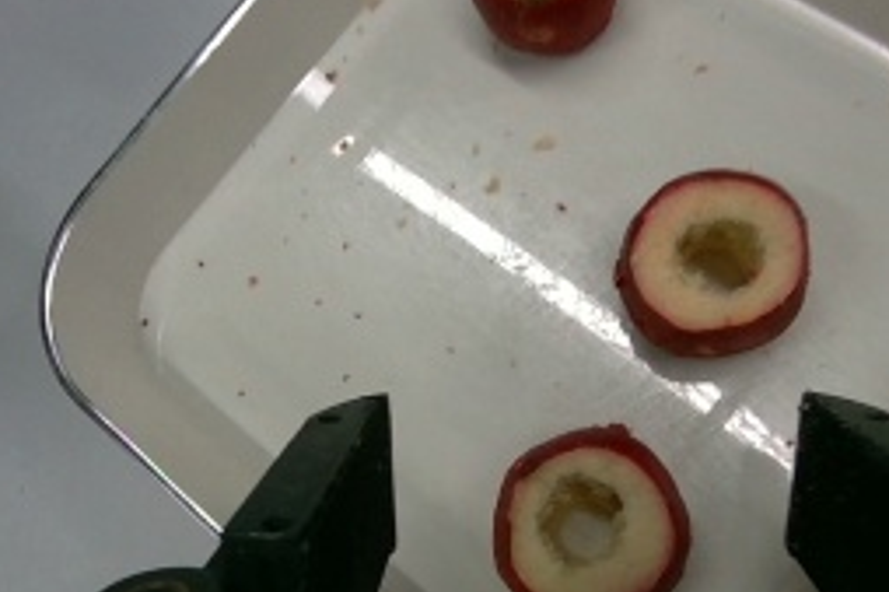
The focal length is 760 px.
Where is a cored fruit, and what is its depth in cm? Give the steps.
Location: (547, 12)
Edge pixels: (481, 15), (610, 15)
Apparent size = 610 − 481 = 129 px
Actual size ≈ 2.4 cm
Depth = focal length × actual size ÷ apparent size = 760 × 2.4 ÷ 129 = 14.1 cm
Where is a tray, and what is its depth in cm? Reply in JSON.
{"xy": [341, 232], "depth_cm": 15.0}
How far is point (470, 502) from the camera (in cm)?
13.6
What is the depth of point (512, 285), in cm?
14.2
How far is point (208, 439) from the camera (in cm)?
14.6
